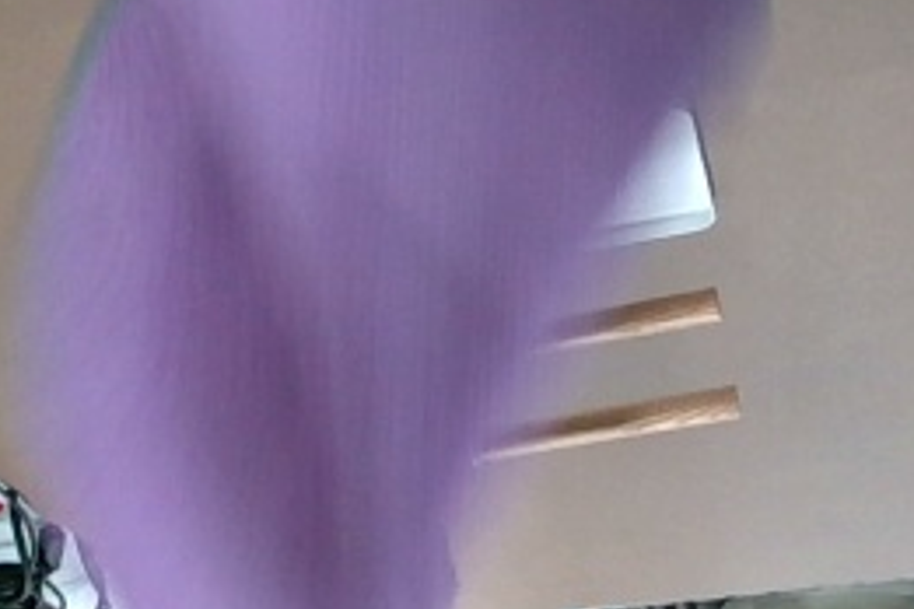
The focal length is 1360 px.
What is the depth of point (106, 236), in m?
0.20
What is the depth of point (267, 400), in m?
0.20
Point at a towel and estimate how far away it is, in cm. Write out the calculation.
Location: (341, 180)
Edges: (55, 156), (643, 158)
Size in pixels = √((643 − 55)² + (158 − 156)²) = 588 px
Actual size ≈ 9.3 cm
Depth = focal length × actual size ÷ size in pixels = 1360 × 9.3 ÷ 588 = 21.5 cm
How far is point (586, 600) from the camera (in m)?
1.16
